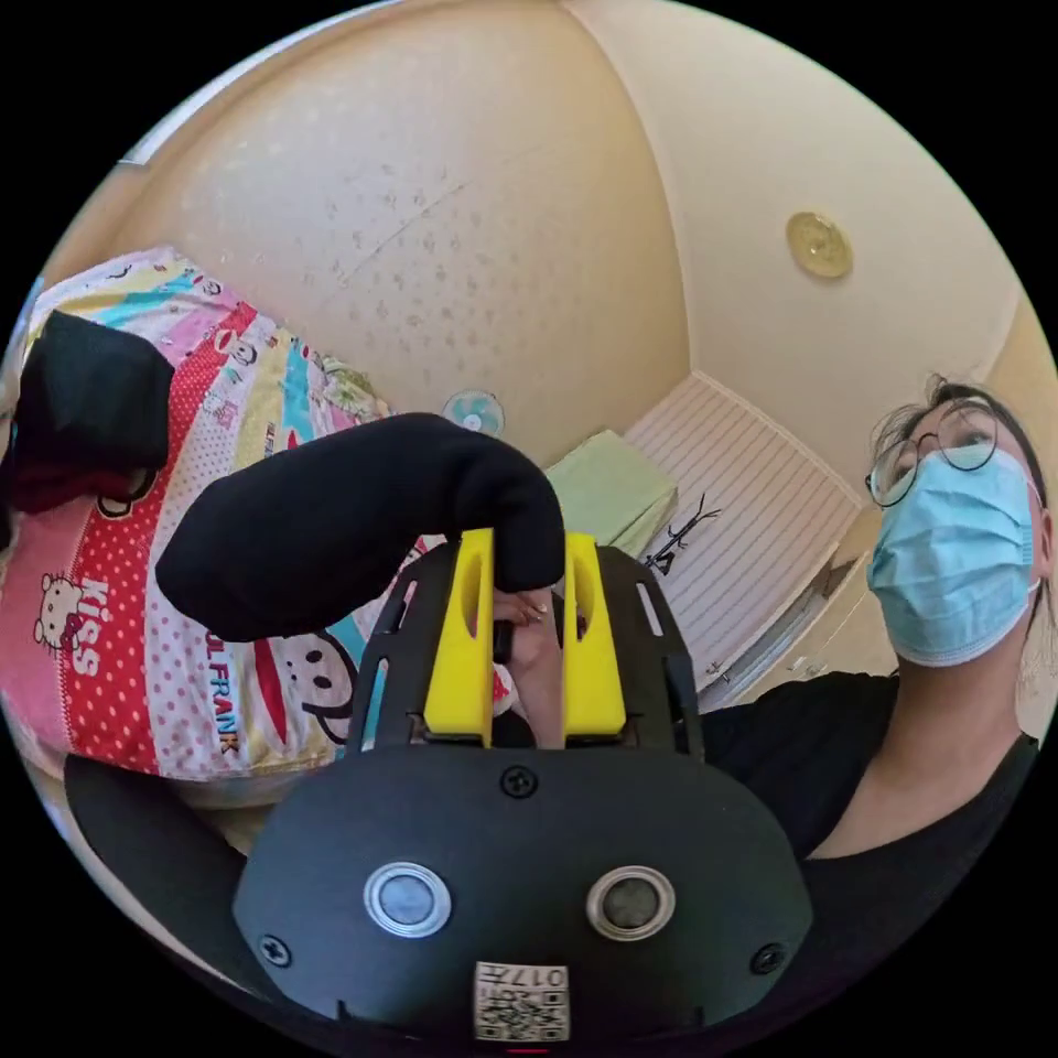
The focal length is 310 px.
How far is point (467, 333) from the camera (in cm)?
169.5
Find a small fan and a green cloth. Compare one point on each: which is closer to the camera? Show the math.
Small fan: at (472, 409), depth ≈ 180.1 cm
Green cloth: at (607, 490), depth ≈ 273.0 cm
Comparison: 180.1 < 273.0
Closer to the camera: small fan
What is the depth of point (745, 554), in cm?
242.6
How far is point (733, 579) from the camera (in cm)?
241.6
